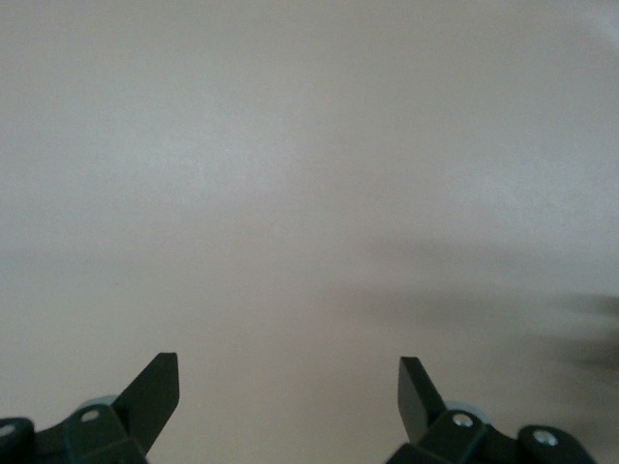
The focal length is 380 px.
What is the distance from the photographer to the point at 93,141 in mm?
558

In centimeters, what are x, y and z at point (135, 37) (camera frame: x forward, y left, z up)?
(54.2, 25.8, 29.1)

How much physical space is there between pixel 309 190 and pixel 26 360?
52.4 cm

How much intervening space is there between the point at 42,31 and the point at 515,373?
34.37 inches

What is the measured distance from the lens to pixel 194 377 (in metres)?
0.587

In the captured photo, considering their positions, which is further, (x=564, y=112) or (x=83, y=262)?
(x=83, y=262)

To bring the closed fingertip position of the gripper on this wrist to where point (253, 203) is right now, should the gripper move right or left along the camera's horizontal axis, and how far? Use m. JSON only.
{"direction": "left", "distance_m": 0.077}

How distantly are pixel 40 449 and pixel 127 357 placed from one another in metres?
0.553

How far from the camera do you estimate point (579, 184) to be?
0.541m

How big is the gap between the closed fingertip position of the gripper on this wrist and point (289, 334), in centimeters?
42.2

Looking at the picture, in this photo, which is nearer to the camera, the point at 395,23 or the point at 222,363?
the point at 395,23

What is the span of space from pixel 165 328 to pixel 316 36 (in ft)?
1.614

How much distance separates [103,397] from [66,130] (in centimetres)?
42.0

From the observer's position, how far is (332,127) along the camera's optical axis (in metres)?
0.545

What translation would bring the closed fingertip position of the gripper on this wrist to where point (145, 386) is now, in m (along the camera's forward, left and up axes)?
(-0.042, 0.044, 0.013)

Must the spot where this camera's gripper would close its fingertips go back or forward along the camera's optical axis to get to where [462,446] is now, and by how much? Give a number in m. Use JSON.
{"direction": "back", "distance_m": 0.070}

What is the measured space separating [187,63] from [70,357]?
1.610ft

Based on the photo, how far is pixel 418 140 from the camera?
54.3cm

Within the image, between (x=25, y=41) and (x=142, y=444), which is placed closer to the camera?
(x=142, y=444)

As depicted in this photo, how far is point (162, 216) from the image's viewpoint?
0.565 metres

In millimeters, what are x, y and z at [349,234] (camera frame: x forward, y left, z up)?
(559, -55, 3)

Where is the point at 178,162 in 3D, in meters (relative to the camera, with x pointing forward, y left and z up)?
(0.557, 0.200, 0.109)

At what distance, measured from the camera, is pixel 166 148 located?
556 millimetres

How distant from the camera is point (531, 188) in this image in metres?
0.544

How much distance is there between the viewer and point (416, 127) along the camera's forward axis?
541 millimetres
